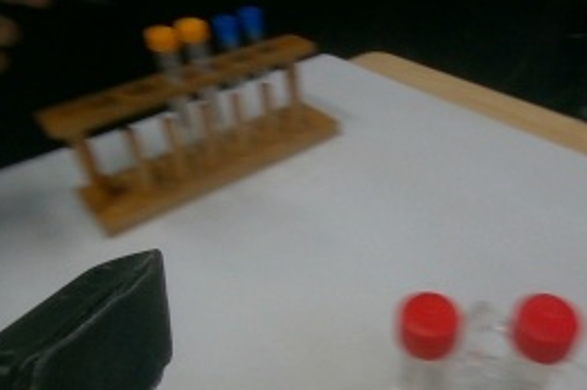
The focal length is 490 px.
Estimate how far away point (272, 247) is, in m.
0.37
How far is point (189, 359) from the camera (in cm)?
29.5
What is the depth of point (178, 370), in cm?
28.8
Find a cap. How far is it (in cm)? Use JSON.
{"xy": [545, 323], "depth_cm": 14.9}
